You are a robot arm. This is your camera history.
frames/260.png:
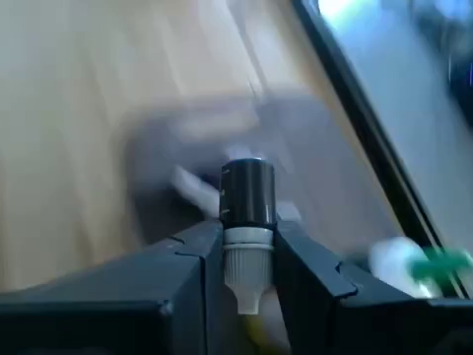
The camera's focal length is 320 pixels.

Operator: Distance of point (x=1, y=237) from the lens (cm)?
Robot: Approx. 17.2 cm.
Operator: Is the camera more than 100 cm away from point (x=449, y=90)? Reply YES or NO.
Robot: YES.
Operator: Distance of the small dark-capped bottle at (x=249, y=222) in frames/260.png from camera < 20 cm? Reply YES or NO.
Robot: YES.
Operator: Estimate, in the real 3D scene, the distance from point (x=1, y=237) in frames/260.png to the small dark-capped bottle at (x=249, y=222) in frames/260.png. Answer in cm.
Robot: Approx. 15.8 cm.
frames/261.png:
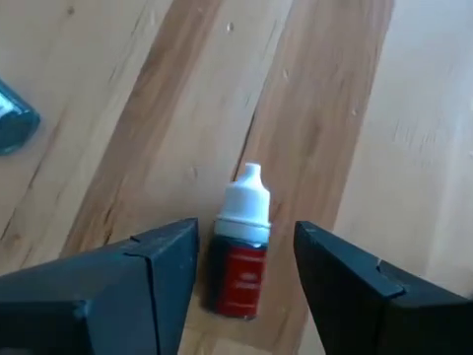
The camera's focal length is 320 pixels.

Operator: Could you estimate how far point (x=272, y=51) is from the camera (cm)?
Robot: Approx. 12.7 cm.
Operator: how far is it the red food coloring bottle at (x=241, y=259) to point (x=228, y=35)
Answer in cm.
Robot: Approx. 8.4 cm.
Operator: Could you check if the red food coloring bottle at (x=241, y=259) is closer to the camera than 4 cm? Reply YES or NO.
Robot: NO.
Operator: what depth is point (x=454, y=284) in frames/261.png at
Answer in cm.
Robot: Approx. 13.4 cm.
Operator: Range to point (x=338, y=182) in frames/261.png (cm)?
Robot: Approx. 12.7 cm.
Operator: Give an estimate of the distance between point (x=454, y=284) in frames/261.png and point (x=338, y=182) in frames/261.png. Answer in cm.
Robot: Approx. 6.5 cm.
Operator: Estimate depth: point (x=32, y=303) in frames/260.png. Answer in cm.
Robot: Approx. 3.5 cm.
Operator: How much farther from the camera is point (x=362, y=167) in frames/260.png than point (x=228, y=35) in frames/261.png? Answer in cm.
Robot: 20.7 cm.
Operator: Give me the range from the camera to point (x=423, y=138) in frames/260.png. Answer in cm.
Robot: Approx. 210.0 cm.
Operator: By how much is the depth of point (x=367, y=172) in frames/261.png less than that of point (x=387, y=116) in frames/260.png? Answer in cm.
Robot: 189.7 cm.
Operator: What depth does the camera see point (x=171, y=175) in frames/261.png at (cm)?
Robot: Approx. 11.0 cm.
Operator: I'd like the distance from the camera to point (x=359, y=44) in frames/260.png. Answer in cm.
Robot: Approx. 229.2 cm.
